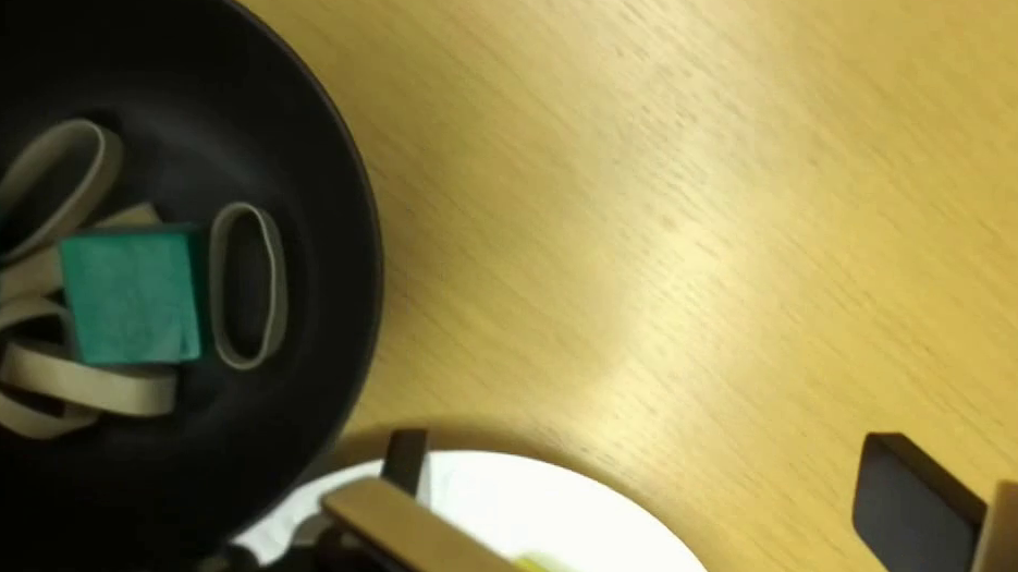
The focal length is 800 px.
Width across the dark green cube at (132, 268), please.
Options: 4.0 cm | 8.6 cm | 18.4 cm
4.0 cm

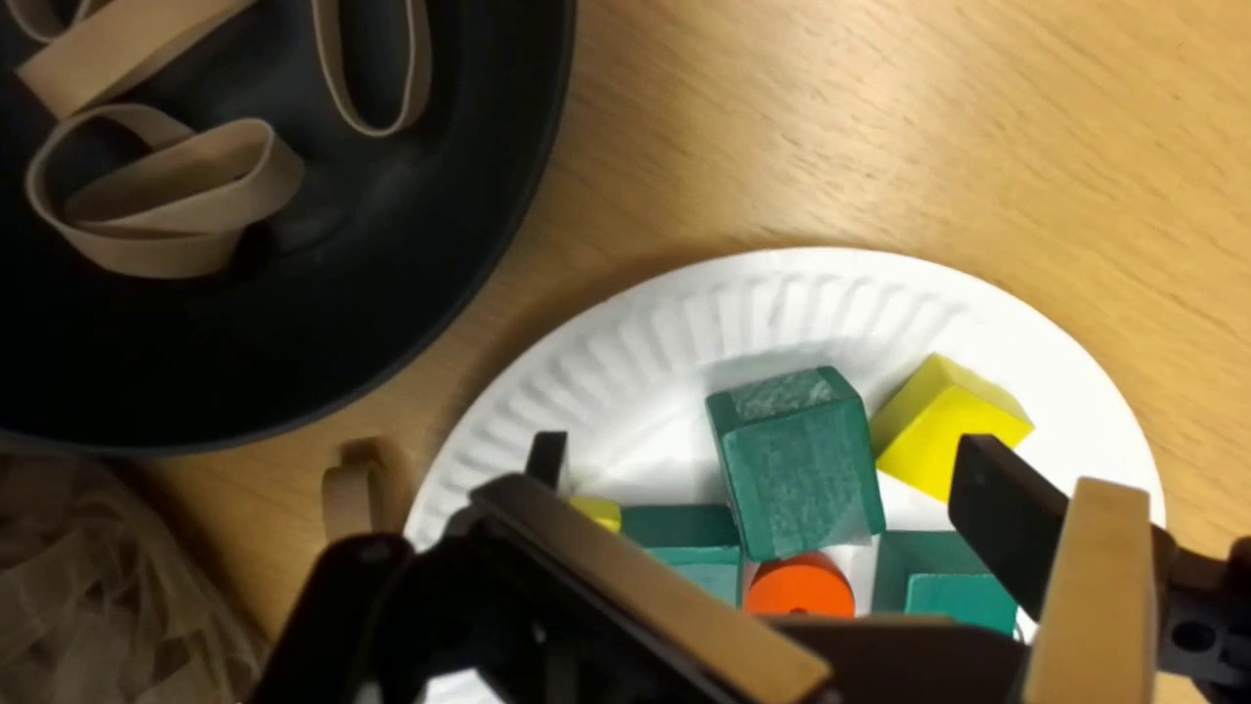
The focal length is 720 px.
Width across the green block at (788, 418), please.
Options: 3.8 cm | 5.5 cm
3.8 cm

